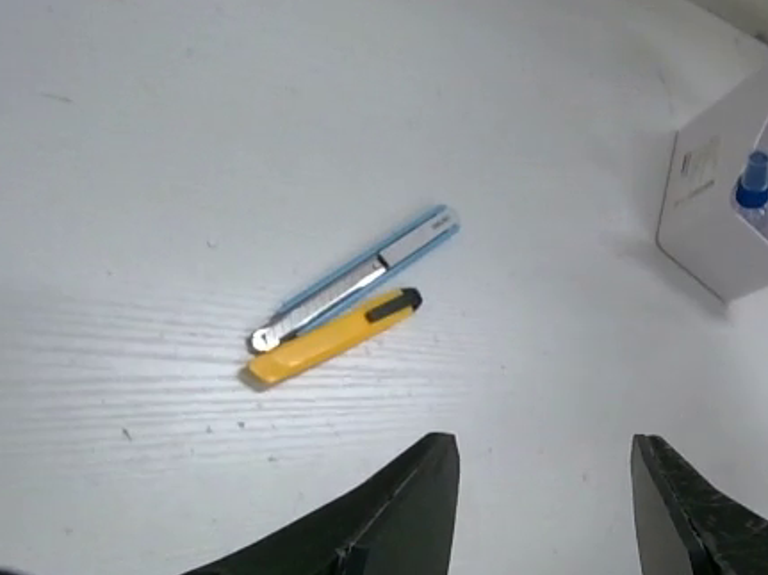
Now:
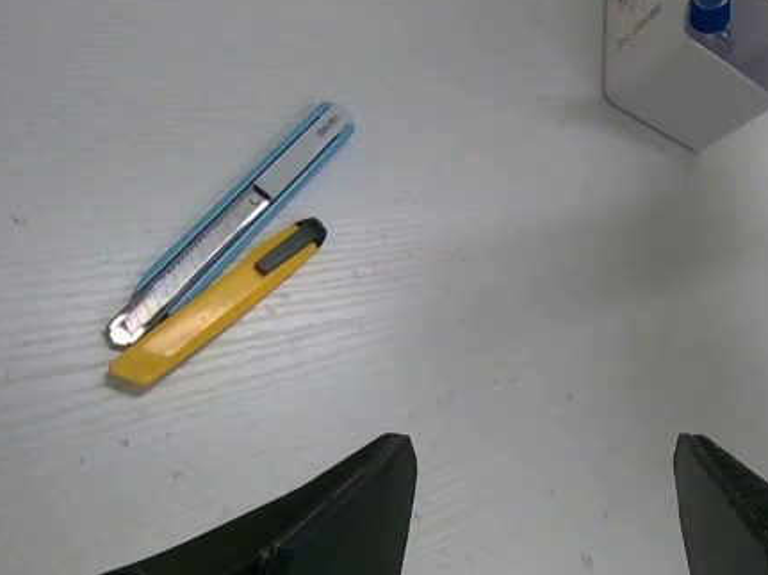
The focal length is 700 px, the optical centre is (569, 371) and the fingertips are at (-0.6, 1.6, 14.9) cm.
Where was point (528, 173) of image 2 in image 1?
[585, 290]
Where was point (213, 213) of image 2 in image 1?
[345, 269]
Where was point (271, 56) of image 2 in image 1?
[410, 163]
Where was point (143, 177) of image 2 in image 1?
[301, 232]
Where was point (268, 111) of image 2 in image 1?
[398, 202]
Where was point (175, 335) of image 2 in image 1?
[297, 352]
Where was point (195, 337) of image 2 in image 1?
[310, 357]
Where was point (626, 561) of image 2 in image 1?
out of view
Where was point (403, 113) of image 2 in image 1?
[497, 224]
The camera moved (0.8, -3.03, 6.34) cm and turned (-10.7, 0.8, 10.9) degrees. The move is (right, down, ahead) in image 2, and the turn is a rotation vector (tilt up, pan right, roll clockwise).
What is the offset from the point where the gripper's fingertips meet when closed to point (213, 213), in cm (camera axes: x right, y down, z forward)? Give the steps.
Match in image 1: (345, 269)
Lens distortion: small
Without the rotation = (345, 269) rotated by (10.7, -0.8, -10.9) degrees = (296, 178)
Disparity in x = 296 - 213 = 83 px
Pixels from centre = 296 - 569 = -273 px
Depth = (focal length * move right - pixels from centre * move ahead) / disparity = (700 * 0.8 - (-273) * 6.34) / 83 = (560 - (-1730.82)) / 83 = 2290.82 / 83 = 27.6 cm
Right of the camera ≈ -14.2 cm
Down from the camera ≈ -6.3 cm
Offset = (right, down, depth) - fingertips = (-14.2, -6.3, 27.6) - (-0.6, 1.6, 14.9) = (-13.6, -7.9, 12.7) cm
If I closed now, would that point be between the fingertips? no
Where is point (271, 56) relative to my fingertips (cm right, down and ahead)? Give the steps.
Match in image 1: (410, 163)
Lens distortion: small
Without the rotation = (410, 163) rotated by (10.7, -0.8, -10.9) degrees = (335, 49)
Disparity in x = 335 - 271 = 64 px
Pixels from centre = 335 - 569 = -234 px
Depth = (focal length * move right - pixels from centre * move ahead) / disparity = (700 * 0.8 - (-234) * 6.34) / 64 = (560 - (-1483.56)) / 64 = 2043.56 / 64 = 31.9 cm
Right of the camera ≈ -13.8 cm
Down from the camera ≈ -14.6 cm
Offset = (right, down, depth) - fingertips = (-13.8, -14.6, 31.9) - (-0.6, 1.6, 14.9) = (-13.2, -16.2, 17.0) cm
If I closed now, would that point be between the fingertips? no
